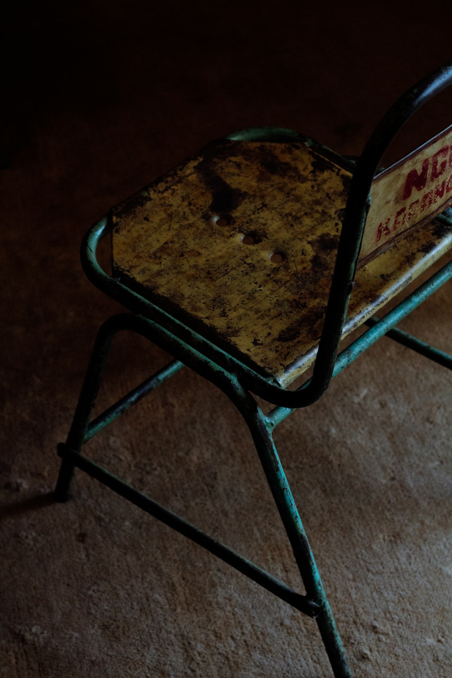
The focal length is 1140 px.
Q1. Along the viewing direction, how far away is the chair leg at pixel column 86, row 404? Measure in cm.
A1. 158 cm

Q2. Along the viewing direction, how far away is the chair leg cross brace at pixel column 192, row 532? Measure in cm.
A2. 152 cm

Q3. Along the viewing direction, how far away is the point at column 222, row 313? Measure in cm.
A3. 140 cm

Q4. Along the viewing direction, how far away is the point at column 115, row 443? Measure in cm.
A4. 184 cm

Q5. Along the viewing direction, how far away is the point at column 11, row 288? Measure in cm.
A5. 209 cm

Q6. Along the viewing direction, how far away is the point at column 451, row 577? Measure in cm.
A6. 167 cm

